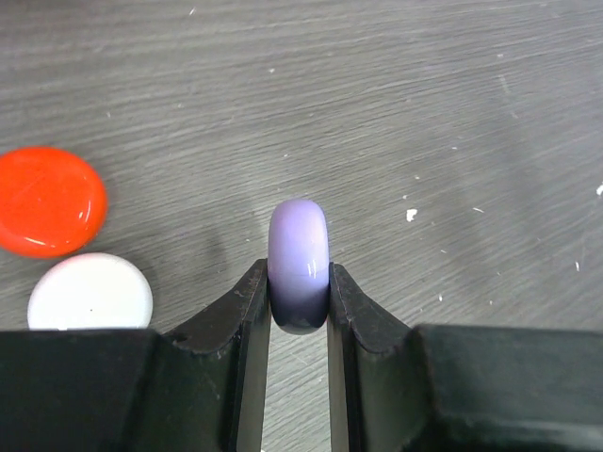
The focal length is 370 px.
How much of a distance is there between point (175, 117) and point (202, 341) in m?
0.159

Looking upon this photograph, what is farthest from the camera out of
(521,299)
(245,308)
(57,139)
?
(521,299)

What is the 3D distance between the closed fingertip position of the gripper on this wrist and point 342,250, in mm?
86

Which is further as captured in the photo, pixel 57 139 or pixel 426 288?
pixel 426 288

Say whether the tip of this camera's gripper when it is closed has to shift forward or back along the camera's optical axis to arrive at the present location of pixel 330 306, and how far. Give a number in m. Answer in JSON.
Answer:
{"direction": "back", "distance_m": 0.035}

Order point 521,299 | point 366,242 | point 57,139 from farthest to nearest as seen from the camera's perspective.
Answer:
1. point 521,299
2. point 366,242
3. point 57,139

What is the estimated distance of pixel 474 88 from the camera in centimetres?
29.1

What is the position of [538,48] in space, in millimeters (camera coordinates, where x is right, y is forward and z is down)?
(213, 328, -161)

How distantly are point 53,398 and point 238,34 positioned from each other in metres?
0.227

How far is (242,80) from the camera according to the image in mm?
215

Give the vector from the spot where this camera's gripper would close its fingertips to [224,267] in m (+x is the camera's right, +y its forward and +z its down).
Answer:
(-0.040, 0.052, 0.005)

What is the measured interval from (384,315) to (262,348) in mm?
43

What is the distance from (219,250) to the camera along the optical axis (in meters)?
0.201

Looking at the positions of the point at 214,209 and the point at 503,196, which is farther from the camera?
the point at 503,196

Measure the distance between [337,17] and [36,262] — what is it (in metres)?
0.228

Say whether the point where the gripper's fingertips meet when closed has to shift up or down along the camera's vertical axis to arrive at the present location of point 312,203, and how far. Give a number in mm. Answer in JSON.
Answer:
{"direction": "up", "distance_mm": 25}

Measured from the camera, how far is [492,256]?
28.1 cm

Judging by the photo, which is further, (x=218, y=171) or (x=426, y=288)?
(x=426, y=288)

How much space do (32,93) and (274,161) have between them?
0.123 m

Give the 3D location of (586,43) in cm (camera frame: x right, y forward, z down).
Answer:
(27.9, 35.8, -18.0)

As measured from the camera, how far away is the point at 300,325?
4.69 inches

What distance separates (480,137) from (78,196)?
0.277 meters

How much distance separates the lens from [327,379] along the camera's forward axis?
8.62 inches

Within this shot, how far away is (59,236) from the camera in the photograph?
15.7cm

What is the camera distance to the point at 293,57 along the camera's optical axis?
0.754 ft

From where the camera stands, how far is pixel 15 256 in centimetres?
16.5

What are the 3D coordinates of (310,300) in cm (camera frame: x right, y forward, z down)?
(0.3, 11.6, 2.3)
